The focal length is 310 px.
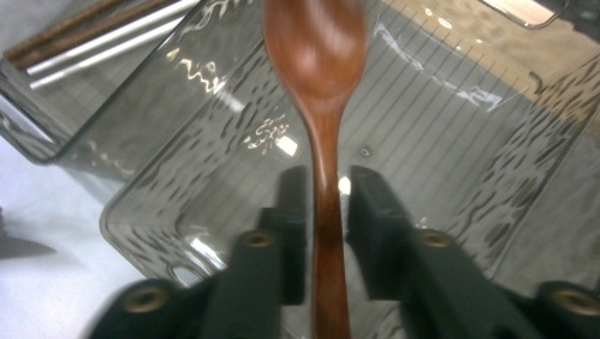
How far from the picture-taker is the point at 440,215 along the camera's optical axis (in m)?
0.212

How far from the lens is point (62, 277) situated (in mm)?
210

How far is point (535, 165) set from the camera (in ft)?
0.529

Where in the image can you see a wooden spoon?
(323, 106)

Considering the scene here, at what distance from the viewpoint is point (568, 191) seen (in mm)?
188

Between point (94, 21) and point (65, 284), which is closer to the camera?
point (65, 284)

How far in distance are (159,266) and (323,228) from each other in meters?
0.100

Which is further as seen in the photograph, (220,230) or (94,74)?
(94,74)

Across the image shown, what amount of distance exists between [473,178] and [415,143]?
47mm

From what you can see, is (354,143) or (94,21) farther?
(94,21)

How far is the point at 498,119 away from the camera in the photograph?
225 mm

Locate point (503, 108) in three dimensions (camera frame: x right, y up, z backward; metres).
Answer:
(0.151, 0.046, -0.227)

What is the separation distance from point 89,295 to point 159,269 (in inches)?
4.16

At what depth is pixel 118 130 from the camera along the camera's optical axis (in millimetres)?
168

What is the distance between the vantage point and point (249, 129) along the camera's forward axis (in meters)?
0.220

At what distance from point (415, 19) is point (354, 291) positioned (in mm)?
211

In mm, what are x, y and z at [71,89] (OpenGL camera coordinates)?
(-176, 62, -235)

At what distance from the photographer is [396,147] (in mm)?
222
